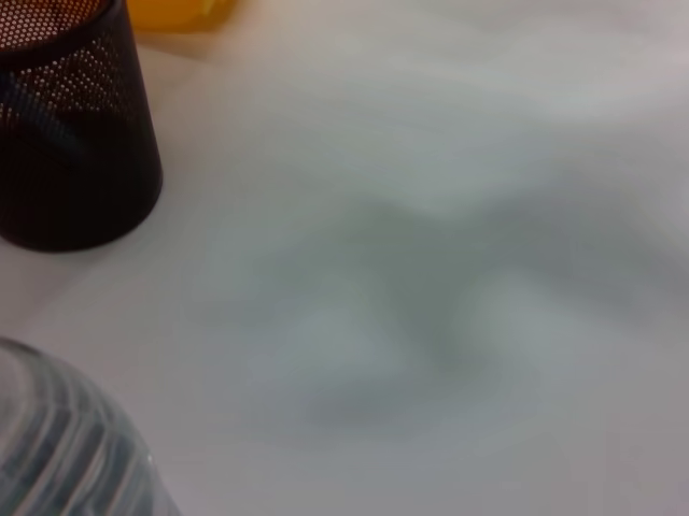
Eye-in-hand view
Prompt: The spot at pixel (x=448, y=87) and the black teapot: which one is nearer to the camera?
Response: can't see any black teapot

Prompt: Point to a pen holder.
Response: (x=64, y=139)

